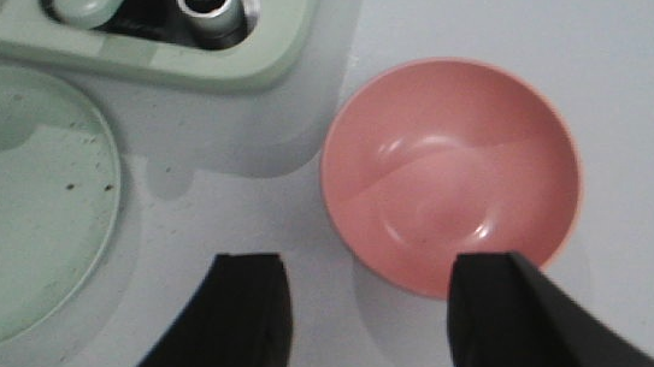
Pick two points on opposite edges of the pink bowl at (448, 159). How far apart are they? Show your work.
Actual size ≈ 13.6 cm
Edges: (329, 212), (567, 133)
Size in the image = √((567 − 329)² + (212 − 133)²) = 251 px
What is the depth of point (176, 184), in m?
0.38
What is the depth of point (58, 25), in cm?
35.4
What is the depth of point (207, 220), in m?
0.37
